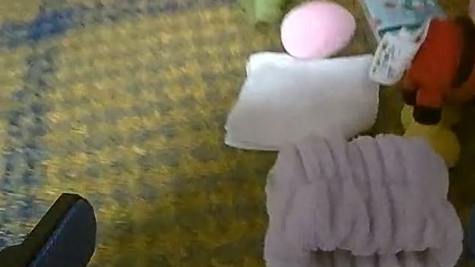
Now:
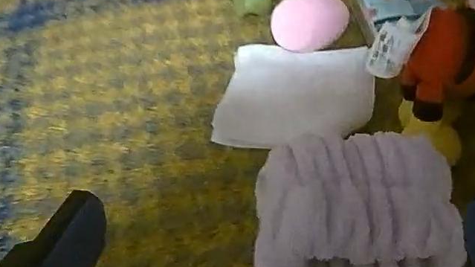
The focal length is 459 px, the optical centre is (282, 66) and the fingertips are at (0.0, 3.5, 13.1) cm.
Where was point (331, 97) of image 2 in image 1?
[337, 102]
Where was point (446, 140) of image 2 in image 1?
[445, 142]
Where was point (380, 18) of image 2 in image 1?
[383, 28]
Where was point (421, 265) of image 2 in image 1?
[418, 257]
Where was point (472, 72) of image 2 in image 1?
[467, 79]
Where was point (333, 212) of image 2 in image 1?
[336, 209]
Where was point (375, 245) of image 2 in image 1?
[375, 239]
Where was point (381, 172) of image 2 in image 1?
[381, 172]
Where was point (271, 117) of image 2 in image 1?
[280, 121]
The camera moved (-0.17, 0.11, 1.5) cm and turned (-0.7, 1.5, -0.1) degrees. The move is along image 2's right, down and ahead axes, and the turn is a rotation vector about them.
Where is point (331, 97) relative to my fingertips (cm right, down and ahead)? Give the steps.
Same point in image 1: (337, 102)
Lens distortion: small
With the camera's turn undone = (337, 102) rotated by (0.7, -1.5, 0.1) degrees = (325, 96)
Parallax in x = 325 - 331 = -6 px, too small to triangulate
Depth ~ 23.8 cm
Right of the camera = (x - centre x) * depth / focal length = (331 - 282) * 23.8 / 459 = 2.5 cm
Down from the camera = (y - centre y) * depth / focal length = (97 - 66) * 23.8 / 459 = 1.6 cm
Offset = (right, down, depth) - fingertips = (2.5, 1.6, 23.8) - (0.0, 3.5, 13.1) = (2.5, -1.9, 10.7) cm
Is that point where the fingertips would close? no
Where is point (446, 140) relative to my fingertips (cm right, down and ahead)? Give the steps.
Same point in image 1: (445, 142)
Lens distortion: large, but it has little effect on this depth
With the camera's turn undone = (445, 142) rotated by (0.7, -1.5, 0.1) degrees = (431, 136)
Parallax in x = 431 - 446 = -15 px
Pixels from centre = 431 - 282 = 149 px
Depth = (focal length * move right - pixels from centre * move ahead) / parallax = (459 * (-0.17) - 149 * 1.5) / (-15) = (-78.03 - 223.5) / (-15) = -301.53 / (-15) = 20.1 cm
Right of the camera ~ 7.6 cm
Down from the camera ~ 3.4 cm
Offset = (right, down, depth) - fingertips = (7.6, 3.4, 20.1) - (0.0, 3.5, 13.1) = (7.6, -0.1, 7.0) cm
Is that point where the fingertips would close? no
